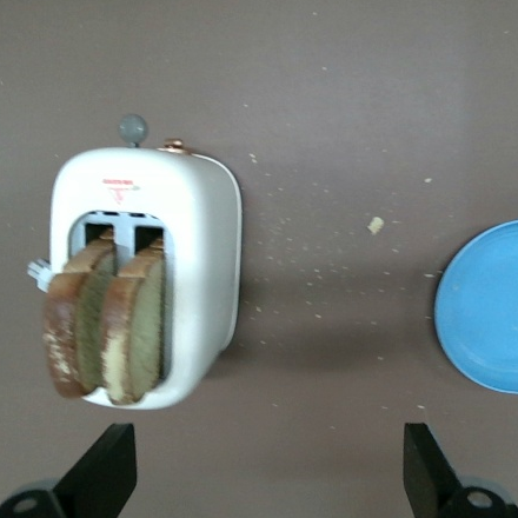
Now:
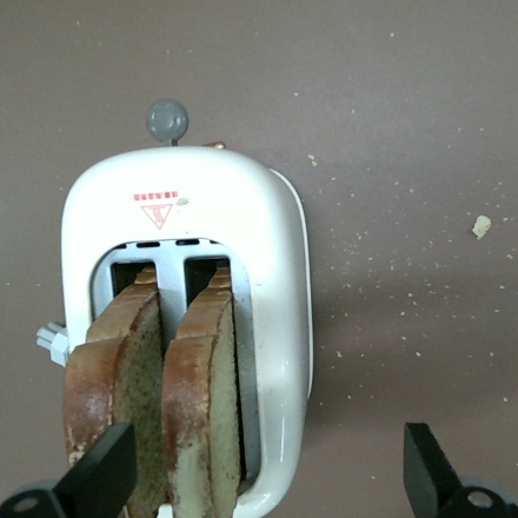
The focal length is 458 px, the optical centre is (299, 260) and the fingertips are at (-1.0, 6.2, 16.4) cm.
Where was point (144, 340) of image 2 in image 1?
[100, 276]
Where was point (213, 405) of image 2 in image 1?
[136, 319]
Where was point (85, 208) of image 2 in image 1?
[70, 184]
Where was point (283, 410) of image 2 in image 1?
[191, 336]
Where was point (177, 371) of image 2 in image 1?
[113, 295]
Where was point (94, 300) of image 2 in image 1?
[71, 247]
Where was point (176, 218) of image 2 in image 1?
[130, 198]
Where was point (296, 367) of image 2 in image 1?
[204, 309]
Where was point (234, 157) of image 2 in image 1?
[175, 161]
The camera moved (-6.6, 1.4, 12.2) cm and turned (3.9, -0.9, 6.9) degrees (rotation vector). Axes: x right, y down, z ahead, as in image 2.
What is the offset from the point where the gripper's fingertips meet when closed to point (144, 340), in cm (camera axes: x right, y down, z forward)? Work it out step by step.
In image 1: (100, 276)
Lens distortion: small
Corrected for the turn = (100, 276) rotated by (-3.9, 0.9, -6.9) degrees = (112, 330)
Disparity in x = 112 − 144 = -32 px
Pixels from centre = 112 − 299 = -187 px
Depth = (focal length × move right − pixels from centre × move ahead) ÷ disparity = (458 × (-6.6) − (-187) × 12.2) ÷ (-32) = (-3022.8 − (-2281.4)) ÷ (-32) = -741.4 ÷ (-32) = 23.2 cm
Right of the camera = (x − centre x) × depth ÷ focal length = (144 − 299) × 23.2 ÷ 458 = -7.9 cm
Down from the camera = (y − centre y) × depth ÷ focal length = (340 − 260) × 23.2 ÷ 458 = 4.1 cm
From the fingertips = (right, down, depth) − fingertips = (-7.9, 4.1, 23.2) − (-1.0, 6.2, 16.4) = (-6.9, -2.1, 6.8) cm
Between the fingers? no
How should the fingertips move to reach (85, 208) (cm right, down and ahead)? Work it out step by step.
In image 1: (70, 184)
Lens distortion: small
Corrected for the turn = (70, 184) rotated by (-3.9, 0.9, -6.9) degrees = (75, 243)
Disparity in y = 243 − 208 = 35 px
Pixels from centre = 243 − 260 = -17 px
Depth = (focal length × move down − pixels from centre × move ahead) ÷ disparity = (458 × 1.4 − (-17) × 12.2) ÷ 35 = (641.2 − (-207.4)) ÷ 35 = 848.6 ÷ 35 = 24.2 cm
Right of the camera = (x − centre x) × depth ÷ focal length = (85 − 299) × 24.2 ÷ 458 = -11.3 cm
Down from the camera = (y − centre y) × depth ÷ focal length = (208 − 260) × 24.2 ÷ 458 = -2.7 cm
From the fingertips = (right, down, depth) − fingertips = (-11.3, -2.7, 24.2) − (-1.0, 6.2, 16.4) = (-10.3, -8.9, 7.8) cm
Between the fingers? no
